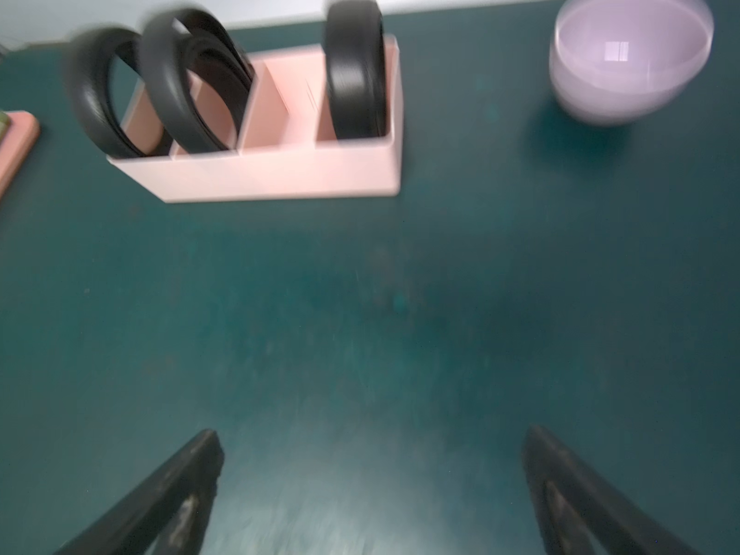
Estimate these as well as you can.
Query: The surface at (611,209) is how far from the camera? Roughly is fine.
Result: 297 millimeters
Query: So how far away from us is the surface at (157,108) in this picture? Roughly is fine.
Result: 252 millimeters
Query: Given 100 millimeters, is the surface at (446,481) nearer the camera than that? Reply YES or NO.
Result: NO
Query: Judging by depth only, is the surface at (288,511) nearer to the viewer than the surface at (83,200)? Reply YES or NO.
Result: YES
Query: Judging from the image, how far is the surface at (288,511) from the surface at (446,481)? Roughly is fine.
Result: 127 millimeters
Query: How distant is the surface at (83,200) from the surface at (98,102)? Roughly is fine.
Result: 195 millimeters
